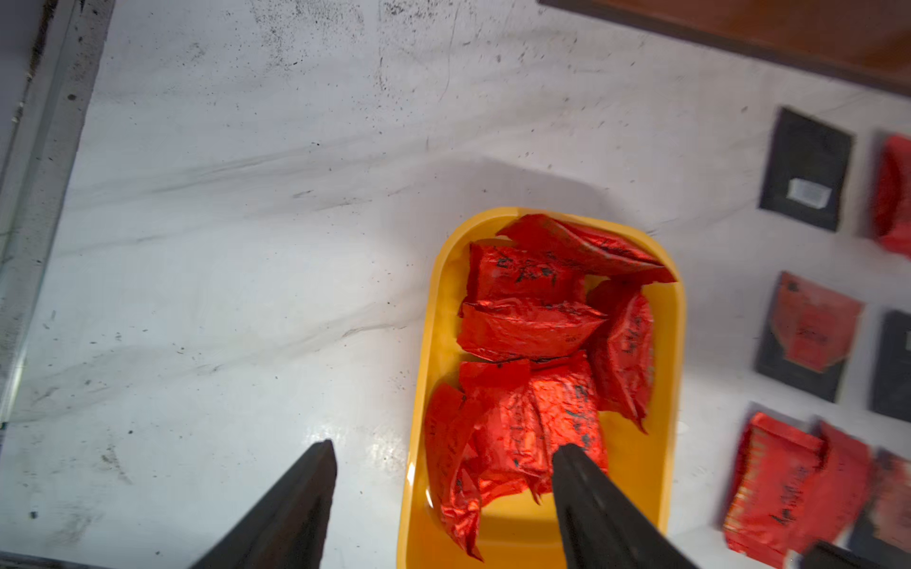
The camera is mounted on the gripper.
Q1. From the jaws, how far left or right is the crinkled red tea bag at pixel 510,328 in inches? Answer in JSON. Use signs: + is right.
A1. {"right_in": 1.6}

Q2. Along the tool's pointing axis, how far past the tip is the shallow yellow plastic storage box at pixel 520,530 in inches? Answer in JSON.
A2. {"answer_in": 3.2}

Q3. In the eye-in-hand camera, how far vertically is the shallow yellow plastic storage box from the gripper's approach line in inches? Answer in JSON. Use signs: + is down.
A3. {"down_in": 7.6}

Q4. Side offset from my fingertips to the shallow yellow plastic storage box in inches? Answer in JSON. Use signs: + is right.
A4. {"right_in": 2.3}

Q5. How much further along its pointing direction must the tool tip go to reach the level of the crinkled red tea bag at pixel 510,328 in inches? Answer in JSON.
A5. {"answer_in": 4.4}

